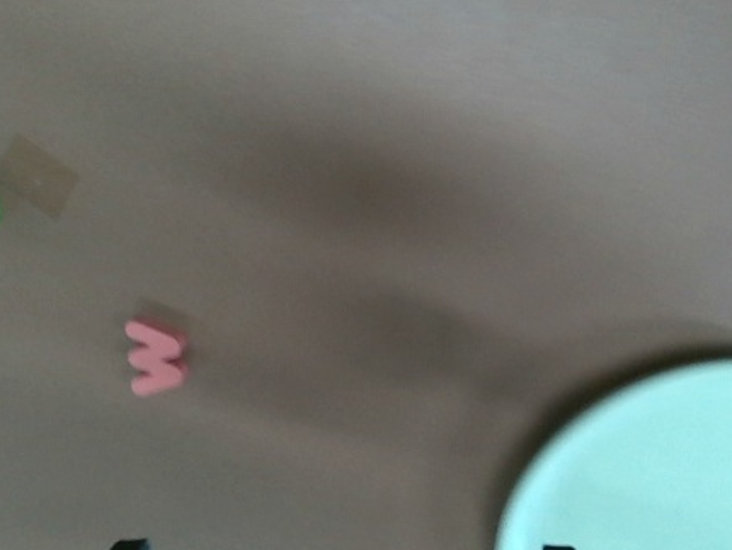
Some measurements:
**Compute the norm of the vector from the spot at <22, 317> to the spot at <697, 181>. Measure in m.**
The 3D distance between the spot at <22, 317> and the spot at <697, 181> comes to 0.30 m.

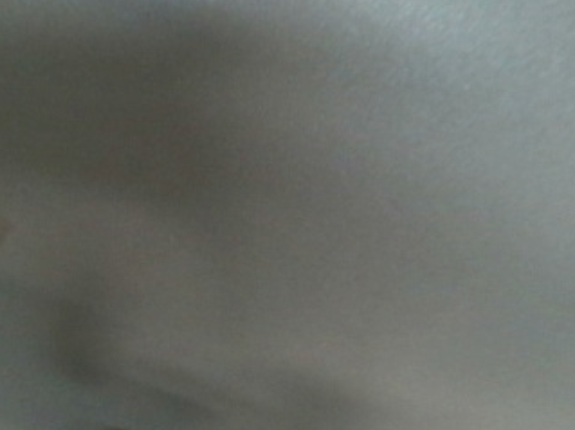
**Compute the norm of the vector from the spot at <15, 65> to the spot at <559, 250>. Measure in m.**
The 3D distance between the spot at <15, 65> and the spot at <559, 250> comes to 0.12 m.

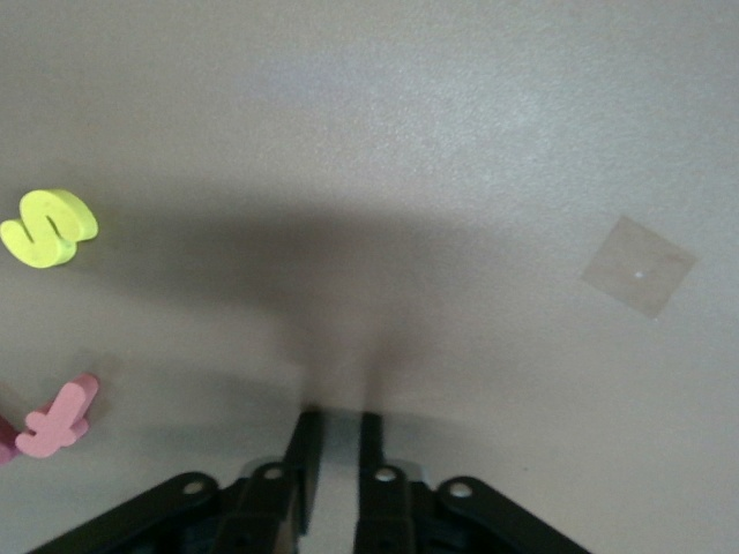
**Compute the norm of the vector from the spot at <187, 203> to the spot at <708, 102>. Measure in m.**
The 3D distance between the spot at <187, 203> and the spot at <708, 102> comes to 0.16 m.

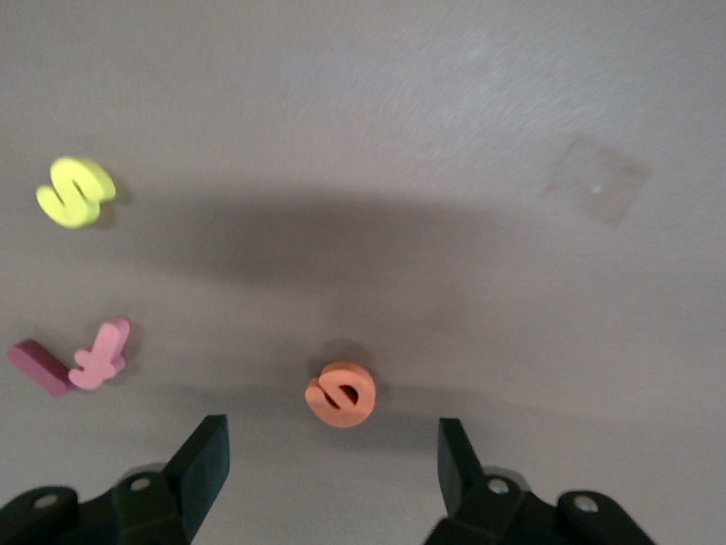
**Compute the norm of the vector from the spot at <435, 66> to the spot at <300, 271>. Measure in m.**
The 3D distance between the spot at <435, 66> and the spot at <300, 271> comes to 0.09 m.

